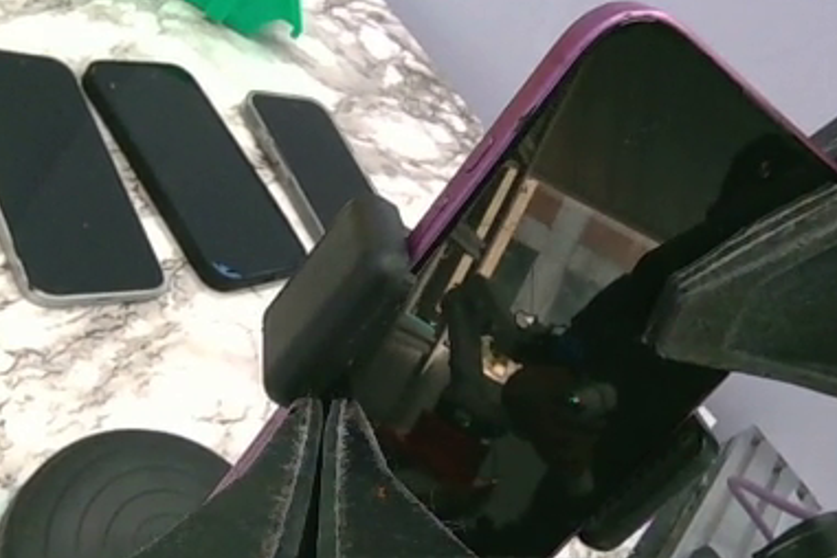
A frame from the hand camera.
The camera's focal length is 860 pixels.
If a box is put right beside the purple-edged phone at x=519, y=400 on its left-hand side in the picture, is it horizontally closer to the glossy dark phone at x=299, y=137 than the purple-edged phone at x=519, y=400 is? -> Yes.
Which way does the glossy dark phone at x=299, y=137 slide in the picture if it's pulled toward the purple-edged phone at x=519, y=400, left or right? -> Right.
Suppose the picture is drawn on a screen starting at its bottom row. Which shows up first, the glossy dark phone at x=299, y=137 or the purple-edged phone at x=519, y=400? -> The purple-edged phone.
